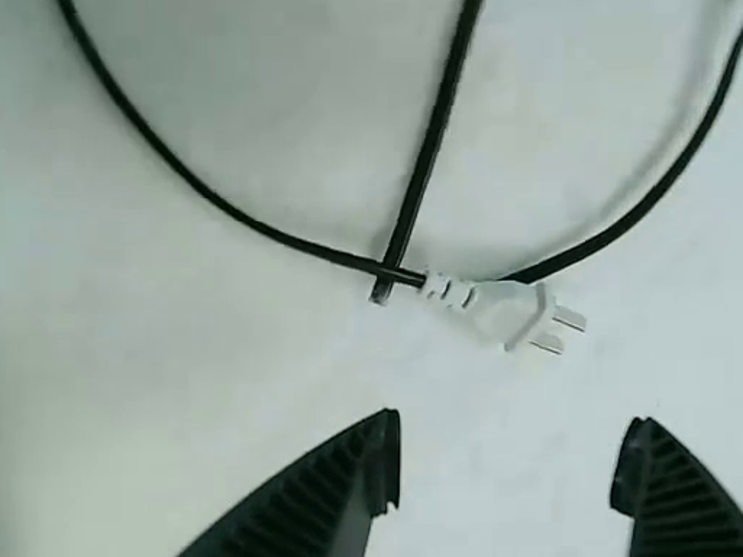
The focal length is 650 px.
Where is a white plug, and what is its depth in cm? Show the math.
Position in the image: (514, 314)
Opposite edges: (500, 342), (505, 280)
Span in pixels = sqrt((505 - 500)^2 + (342 - 280)^2) = 62 px
True span: about 2.1 cm
Distance from the camera = focal length * true span / span in pixels = 650 * 2.1 / 62 = 22.0 cm
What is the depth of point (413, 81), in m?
0.189
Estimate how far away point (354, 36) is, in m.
0.182
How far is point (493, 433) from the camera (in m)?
0.226
